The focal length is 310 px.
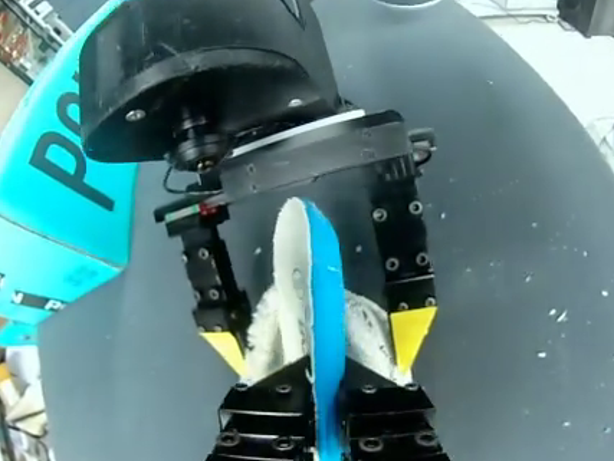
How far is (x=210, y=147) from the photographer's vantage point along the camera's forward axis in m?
0.078

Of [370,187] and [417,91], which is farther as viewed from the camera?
[417,91]

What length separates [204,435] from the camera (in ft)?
0.555

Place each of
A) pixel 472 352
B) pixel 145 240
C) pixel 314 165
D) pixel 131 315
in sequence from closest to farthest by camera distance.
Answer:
pixel 314 165 < pixel 472 352 < pixel 131 315 < pixel 145 240

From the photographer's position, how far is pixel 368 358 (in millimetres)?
116

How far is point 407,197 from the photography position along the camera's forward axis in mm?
111

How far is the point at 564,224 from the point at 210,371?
0.826 ft

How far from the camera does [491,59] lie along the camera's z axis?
20.1 cm

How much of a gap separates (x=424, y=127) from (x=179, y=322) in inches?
9.05

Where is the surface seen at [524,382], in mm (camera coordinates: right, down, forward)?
(117, 81, 118)

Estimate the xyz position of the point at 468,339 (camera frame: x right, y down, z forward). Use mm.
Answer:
(86, 58, 139)

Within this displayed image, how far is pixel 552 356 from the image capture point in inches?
4.56

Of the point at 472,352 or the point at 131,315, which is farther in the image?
the point at 131,315

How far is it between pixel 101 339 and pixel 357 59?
14.21 inches

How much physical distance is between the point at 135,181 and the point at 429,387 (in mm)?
325

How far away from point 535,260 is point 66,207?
339 millimetres

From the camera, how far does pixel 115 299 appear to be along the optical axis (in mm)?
243

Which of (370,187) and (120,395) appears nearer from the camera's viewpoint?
(370,187)

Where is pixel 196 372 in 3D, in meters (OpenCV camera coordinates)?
(-0.080, 0.099, 0.189)

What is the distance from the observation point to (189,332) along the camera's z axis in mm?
202

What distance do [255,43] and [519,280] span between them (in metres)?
0.169

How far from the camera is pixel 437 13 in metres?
0.246

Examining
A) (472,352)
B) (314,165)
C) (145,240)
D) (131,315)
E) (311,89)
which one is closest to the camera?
(311,89)
